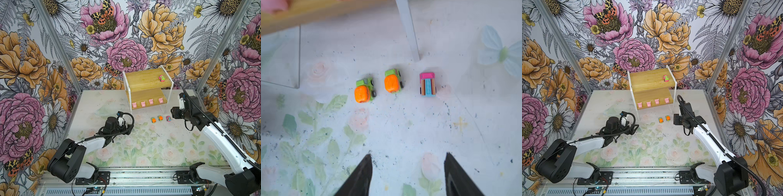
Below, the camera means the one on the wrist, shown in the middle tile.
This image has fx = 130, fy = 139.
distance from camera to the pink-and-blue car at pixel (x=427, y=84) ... 23.1 centimeters
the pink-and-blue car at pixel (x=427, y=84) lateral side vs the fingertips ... right
